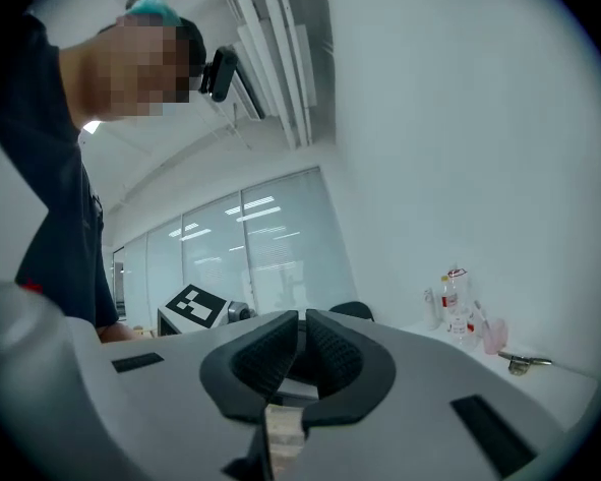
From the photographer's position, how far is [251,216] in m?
1.880

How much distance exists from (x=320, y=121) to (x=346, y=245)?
182.7cm

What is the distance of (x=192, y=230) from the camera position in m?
2.035

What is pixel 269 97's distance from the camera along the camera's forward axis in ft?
3.950

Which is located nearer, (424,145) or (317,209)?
(424,145)

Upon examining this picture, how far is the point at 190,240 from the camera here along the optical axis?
6.591 ft

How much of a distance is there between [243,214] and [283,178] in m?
0.688

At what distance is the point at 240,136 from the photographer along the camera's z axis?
6.092ft

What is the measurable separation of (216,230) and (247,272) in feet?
2.484

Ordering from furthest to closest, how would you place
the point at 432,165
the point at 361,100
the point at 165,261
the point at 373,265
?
the point at 165,261
the point at 373,265
the point at 361,100
the point at 432,165

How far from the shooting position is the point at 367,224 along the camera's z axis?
146.1cm

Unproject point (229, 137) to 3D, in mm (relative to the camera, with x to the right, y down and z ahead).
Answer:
(-1224, -1759, 2200)

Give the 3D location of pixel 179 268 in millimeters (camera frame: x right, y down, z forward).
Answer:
(-1826, 442, 1962)

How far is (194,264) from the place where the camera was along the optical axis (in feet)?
6.306

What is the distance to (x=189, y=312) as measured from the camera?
0.430 feet

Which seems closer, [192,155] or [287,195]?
[287,195]

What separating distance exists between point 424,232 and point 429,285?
27.2cm

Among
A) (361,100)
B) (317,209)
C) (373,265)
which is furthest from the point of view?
(317,209)

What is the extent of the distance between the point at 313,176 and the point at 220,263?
1.623 meters

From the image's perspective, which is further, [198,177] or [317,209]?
[198,177]

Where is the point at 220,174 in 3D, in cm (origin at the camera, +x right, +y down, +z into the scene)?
(-123.9, -101.4, 209.9)

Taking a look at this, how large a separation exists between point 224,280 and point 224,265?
0.590 feet

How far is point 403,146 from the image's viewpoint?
580mm
